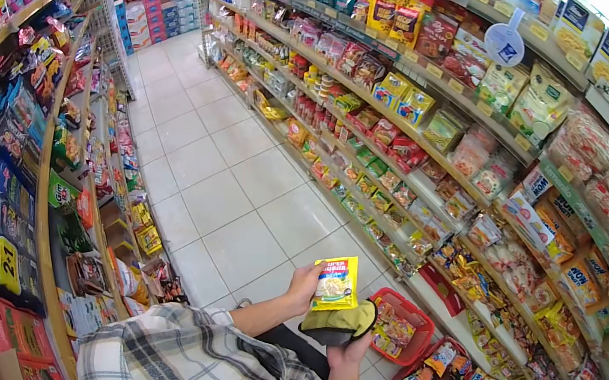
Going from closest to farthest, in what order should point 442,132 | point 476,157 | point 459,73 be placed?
1. point 459,73
2. point 476,157
3. point 442,132

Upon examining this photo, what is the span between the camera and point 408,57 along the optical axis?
70.6 centimetres

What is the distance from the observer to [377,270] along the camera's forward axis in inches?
54.15

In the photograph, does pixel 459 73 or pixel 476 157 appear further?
pixel 476 157

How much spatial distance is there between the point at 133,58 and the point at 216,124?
1454mm

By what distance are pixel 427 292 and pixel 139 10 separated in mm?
3529

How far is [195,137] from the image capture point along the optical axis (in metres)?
1.72

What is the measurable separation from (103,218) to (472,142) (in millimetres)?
1357

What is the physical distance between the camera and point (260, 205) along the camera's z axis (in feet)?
5.02

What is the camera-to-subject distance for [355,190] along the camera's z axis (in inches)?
51.75

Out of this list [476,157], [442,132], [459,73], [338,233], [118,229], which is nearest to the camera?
[459,73]

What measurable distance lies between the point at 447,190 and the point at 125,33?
10.458ft

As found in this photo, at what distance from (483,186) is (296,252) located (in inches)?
39.71

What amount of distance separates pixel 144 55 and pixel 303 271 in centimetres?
282.4

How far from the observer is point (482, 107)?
58.0 centimetres

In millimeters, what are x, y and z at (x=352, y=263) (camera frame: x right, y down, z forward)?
(96, 149, 508)

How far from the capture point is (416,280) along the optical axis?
121.5cm

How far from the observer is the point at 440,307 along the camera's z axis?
1133 mm

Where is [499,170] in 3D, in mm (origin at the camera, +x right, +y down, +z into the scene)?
(617, -49, 665)

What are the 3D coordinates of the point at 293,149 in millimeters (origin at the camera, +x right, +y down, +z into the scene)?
(-70, -255, 1631)

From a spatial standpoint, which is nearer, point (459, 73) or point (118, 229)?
point (459, 73)

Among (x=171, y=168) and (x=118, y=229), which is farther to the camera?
(x=171, y=168)

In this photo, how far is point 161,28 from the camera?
2.25m
